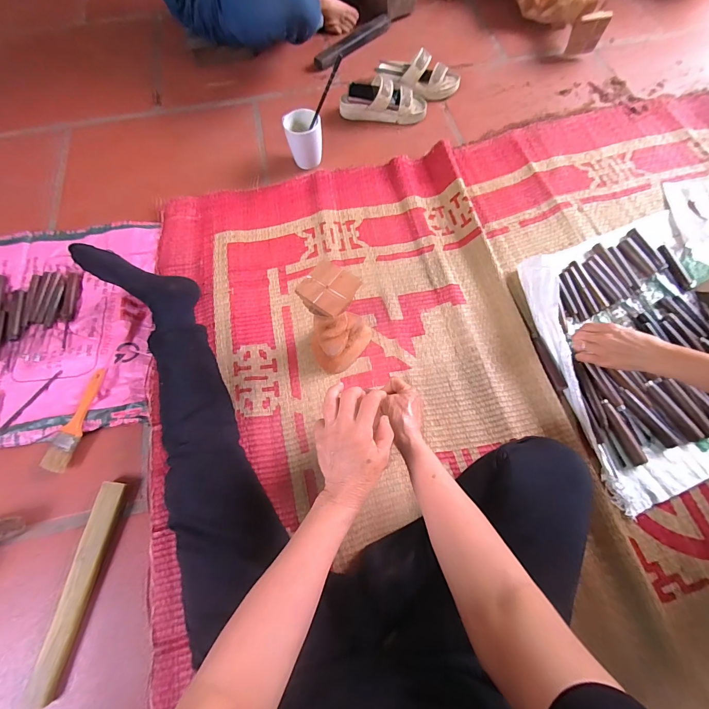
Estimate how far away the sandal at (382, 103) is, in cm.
89.9
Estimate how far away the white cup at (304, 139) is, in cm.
83.0
